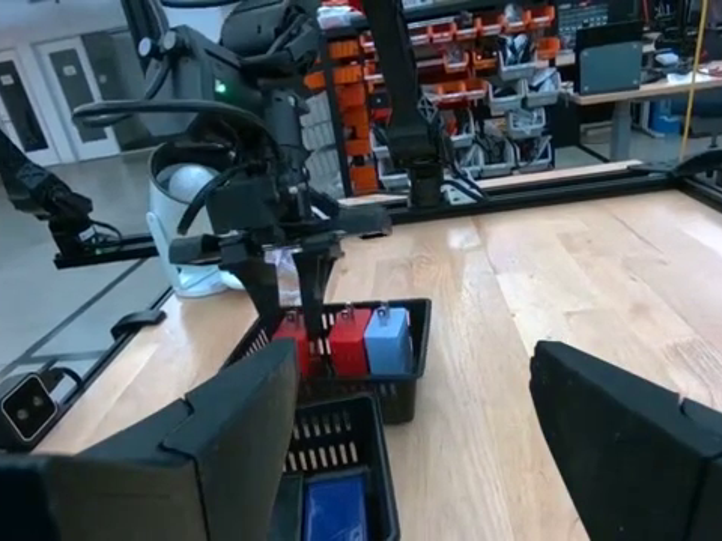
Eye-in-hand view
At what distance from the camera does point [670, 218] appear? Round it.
It's 24 inches away.
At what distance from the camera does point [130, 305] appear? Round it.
It's 107 inches away.
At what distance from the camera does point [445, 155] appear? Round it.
It's 29 inches away.
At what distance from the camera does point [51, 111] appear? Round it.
It's 190 inches away.
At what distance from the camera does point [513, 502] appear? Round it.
It's 11 inches away.
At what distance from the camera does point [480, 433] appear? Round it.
It's 13 inches away.
